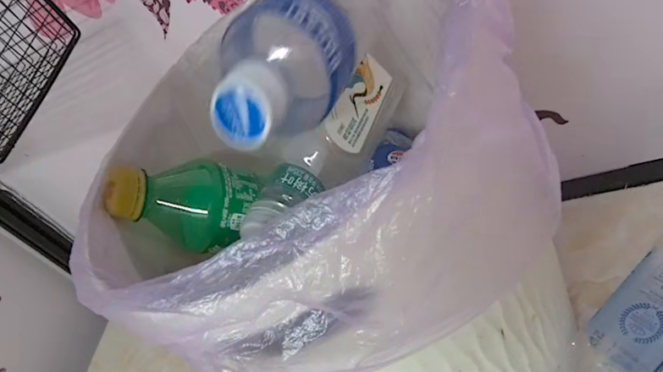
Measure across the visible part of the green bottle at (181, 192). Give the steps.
Real size: about 5.1 cm
Edges: (168, 235), (191, 162)
Apparent size = sqrt((191 - 168)^2 + (235 - 162)^2) = 77 px
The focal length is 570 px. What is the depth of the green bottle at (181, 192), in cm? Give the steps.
Depth = focal length * real size / apparent size = 570 * 5.1 / 77 = 37.8 cm
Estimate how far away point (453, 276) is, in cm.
23.6
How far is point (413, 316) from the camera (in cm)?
23.8
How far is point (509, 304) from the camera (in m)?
0.326
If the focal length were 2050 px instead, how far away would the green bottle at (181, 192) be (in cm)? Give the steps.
Depth = focal length * real size / apparent size = 2050 * 5.1 / 77 = 135.8 cm
